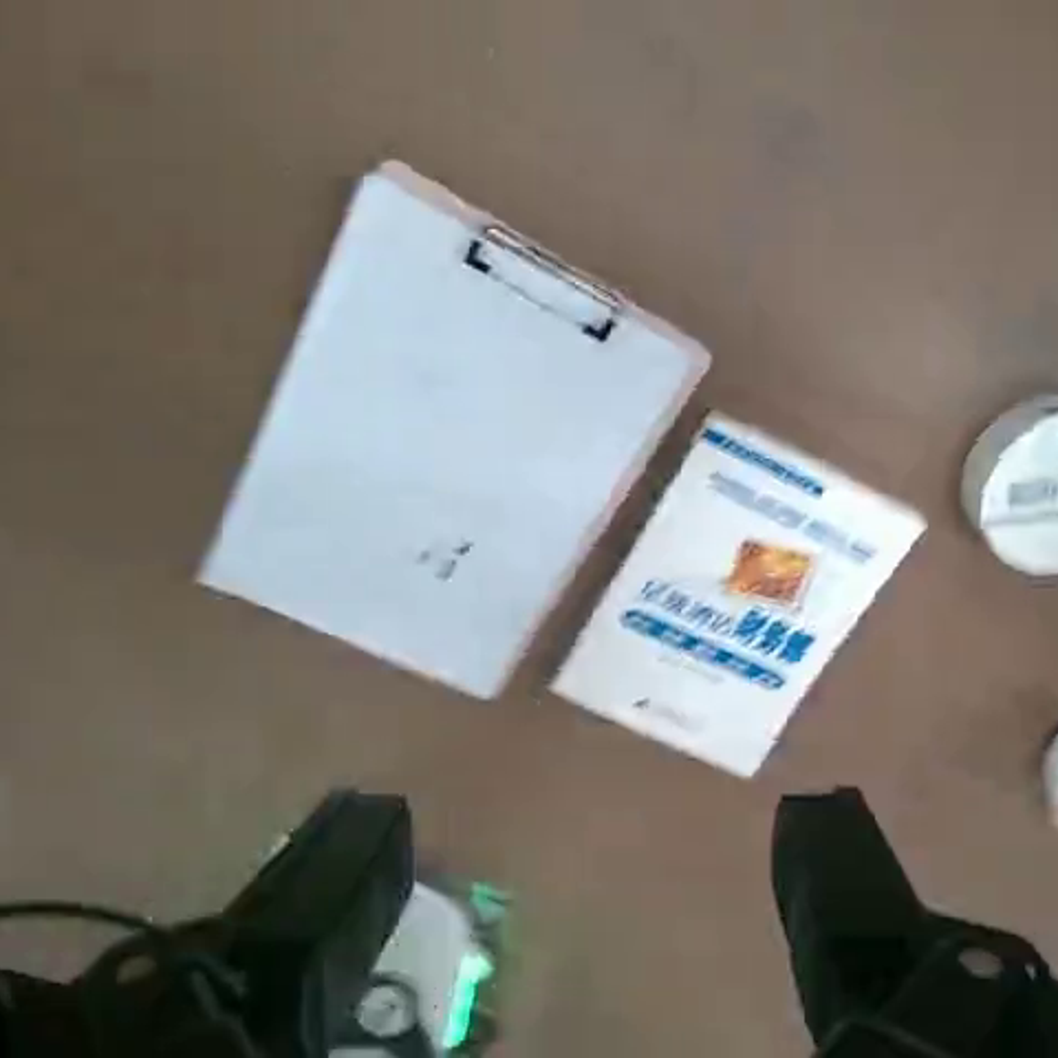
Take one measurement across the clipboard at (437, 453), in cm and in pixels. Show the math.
Actual span ~ 22.3 cm
Opposite edges: (285, 363), (590, 544)
Span in pixels = sqrt((590 - 285)**2 + (544 - 363)**2) = 355 px
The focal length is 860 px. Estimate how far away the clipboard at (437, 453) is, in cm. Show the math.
Distance = focal length * actual span / span in pixels = 860 * 22.3 / 355 = 54.0 cm
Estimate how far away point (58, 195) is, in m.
0.474
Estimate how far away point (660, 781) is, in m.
0.688
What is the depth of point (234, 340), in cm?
51.5
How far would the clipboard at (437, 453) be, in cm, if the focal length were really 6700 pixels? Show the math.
Distance = focal length * actual span / span in pixels = 6700 * 22.3 / 355 = 420.9 cm
